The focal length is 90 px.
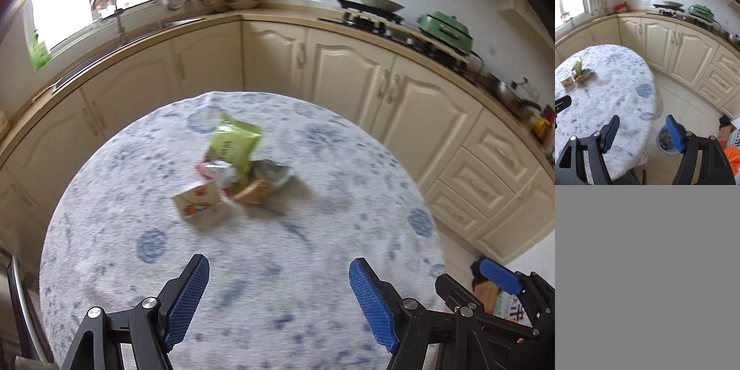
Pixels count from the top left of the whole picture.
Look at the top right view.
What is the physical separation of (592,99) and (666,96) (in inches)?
35.64

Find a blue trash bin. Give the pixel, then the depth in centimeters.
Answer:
[665,144], 67.1 centimeters

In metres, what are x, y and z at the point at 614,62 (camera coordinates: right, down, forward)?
(-0.107, -0.099, 0.264)

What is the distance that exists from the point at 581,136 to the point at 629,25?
1.165 m

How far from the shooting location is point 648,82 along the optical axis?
0.724 feet

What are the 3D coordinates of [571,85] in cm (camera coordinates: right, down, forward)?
(-25.0, -2.5, 21.1)

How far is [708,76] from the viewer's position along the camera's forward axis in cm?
72.9

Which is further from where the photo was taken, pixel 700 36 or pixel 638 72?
pixel 700 36

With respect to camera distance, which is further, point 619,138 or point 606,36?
point 606,36

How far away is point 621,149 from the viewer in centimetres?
13.2

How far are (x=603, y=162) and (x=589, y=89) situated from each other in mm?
215

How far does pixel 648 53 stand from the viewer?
1034 millimetres

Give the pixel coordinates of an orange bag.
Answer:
(735,157)

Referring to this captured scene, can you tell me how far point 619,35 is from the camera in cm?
103.1

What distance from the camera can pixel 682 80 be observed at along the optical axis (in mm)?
1001

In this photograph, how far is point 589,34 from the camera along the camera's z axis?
66.4 cm

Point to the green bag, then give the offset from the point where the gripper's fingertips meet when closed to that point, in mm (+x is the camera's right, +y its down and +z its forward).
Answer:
(578, 65), offset (-210, -124, 79)

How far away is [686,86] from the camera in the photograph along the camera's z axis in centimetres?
104.2

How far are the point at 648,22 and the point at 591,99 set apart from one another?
91.1cm

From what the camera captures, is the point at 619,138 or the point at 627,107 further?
the point at 627,107
